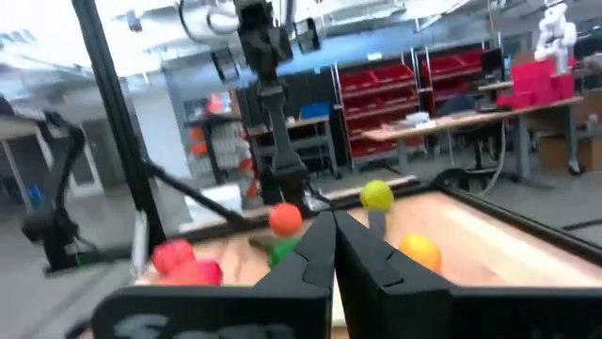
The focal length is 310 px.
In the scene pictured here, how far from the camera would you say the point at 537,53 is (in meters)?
2.65

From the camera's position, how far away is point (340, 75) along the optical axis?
4312 millimetres

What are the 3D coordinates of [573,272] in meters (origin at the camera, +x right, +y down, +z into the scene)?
(0.339, 0.126, 0.375)

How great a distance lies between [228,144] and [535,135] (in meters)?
3.10

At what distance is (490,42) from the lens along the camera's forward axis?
4.65 meters

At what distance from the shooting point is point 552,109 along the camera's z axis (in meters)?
2.69

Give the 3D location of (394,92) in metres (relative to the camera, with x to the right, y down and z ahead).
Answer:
(1.320, -1.121, 4.323)

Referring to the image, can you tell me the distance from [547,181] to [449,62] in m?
2.38

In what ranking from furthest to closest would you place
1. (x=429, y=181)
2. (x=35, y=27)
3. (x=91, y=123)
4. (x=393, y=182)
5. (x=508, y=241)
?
(x=91, y=123)
(x=35, y=27)
(x=393, y=182)
(x=429, y=181)
(x=508, y=241)

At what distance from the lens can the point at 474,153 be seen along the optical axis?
3.15m

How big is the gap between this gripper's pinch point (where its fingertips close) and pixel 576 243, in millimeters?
473

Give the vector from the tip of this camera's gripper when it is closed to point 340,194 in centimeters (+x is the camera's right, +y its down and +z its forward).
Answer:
(9.6, 4.7, 74.9)

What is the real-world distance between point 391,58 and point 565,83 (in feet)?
7.42

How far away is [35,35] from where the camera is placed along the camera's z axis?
162.54 inches

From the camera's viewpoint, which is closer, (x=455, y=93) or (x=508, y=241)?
(x=508, y=241)

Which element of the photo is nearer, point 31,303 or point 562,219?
point 562,219

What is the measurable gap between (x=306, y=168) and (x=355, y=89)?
3788 millimetres

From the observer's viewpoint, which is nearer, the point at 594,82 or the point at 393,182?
the point at 393,182

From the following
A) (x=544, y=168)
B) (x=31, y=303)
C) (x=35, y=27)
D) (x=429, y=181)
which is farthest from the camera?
(x=35, y=27)

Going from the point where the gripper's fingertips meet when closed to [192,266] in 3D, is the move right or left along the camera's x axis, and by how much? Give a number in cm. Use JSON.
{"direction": "left", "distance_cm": 18.8}

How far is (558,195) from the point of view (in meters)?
2.39

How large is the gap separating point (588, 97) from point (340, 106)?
102.23 inches

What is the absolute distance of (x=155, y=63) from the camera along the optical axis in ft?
16.60

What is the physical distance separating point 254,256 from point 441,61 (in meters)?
4.69

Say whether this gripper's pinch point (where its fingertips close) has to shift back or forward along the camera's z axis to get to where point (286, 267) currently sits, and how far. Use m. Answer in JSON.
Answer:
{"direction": "back", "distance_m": 0.045}

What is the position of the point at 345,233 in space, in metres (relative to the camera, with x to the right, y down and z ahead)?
(0.012, 0.017, 0.085)

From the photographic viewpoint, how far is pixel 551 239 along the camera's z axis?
1.442 ft
